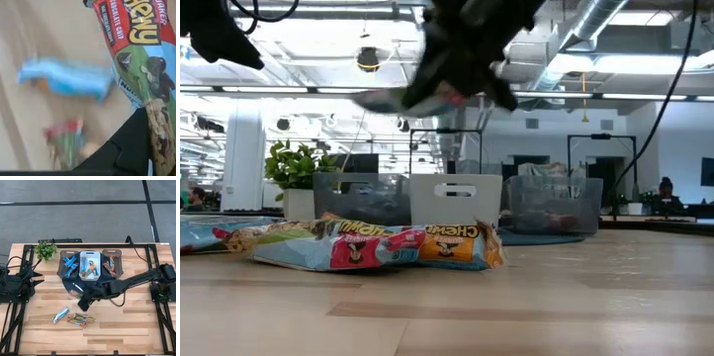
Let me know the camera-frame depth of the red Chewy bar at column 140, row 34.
3.7 inches
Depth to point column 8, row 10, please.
14.9 inches
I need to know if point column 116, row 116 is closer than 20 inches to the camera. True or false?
true
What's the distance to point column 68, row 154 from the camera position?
9.7 inches
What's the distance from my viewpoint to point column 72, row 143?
10.0 inches
